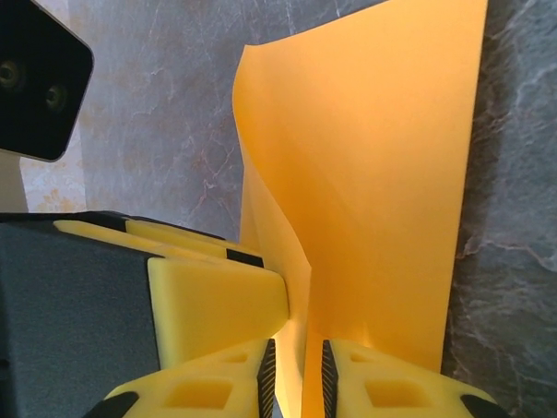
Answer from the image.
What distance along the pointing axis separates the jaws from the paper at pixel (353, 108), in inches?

about 1.2 inches

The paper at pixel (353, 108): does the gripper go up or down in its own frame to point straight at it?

up

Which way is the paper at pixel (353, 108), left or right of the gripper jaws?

right

